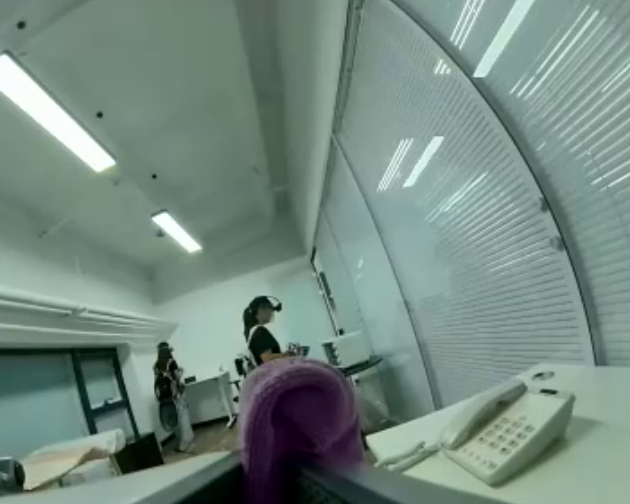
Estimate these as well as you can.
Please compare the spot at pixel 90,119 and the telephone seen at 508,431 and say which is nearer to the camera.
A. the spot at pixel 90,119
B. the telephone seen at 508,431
B.
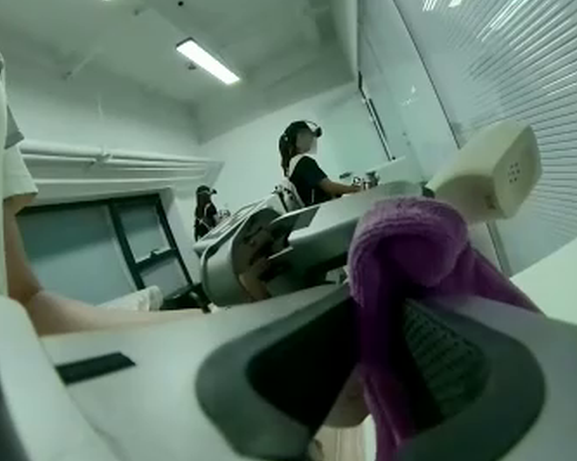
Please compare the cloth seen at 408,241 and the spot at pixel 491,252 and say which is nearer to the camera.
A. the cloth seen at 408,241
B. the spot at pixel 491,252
A.
